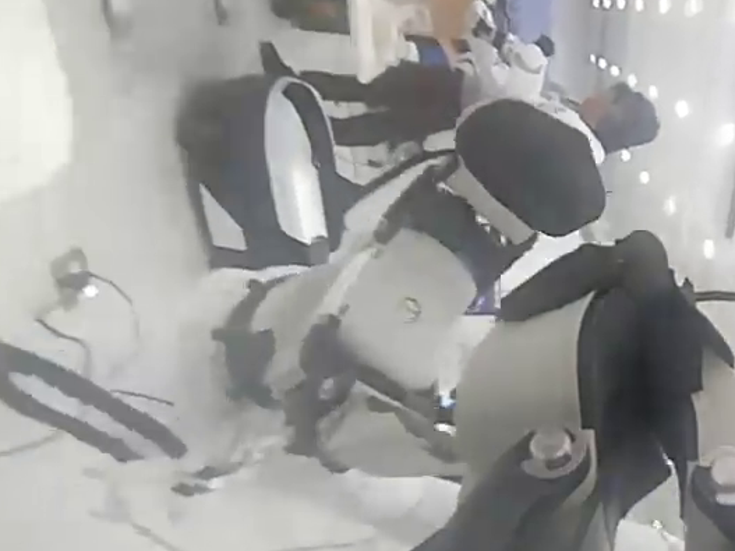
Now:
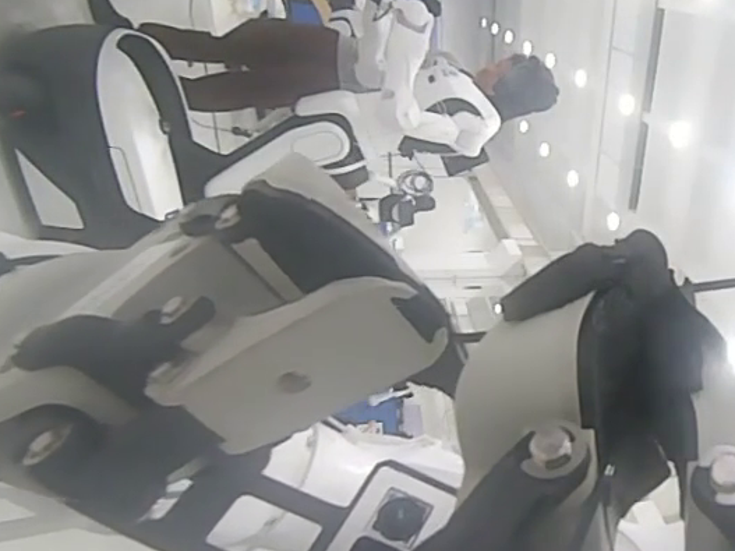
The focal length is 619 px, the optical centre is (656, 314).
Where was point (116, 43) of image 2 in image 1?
[282, 90]
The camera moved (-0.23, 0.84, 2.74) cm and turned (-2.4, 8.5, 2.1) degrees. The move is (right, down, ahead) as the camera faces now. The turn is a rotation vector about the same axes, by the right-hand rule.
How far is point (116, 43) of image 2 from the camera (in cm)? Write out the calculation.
Same point in image 1: (282, 90)
Lens distortion: small
Corrected for the turn = (282, 90) rotated by (2.4, -8.5, -2.1) degrees = (125, 50)
Parallax in x = 125 - 116 = 9 px, too small to triangulate
Estimated depth ≈ 176.2 cm
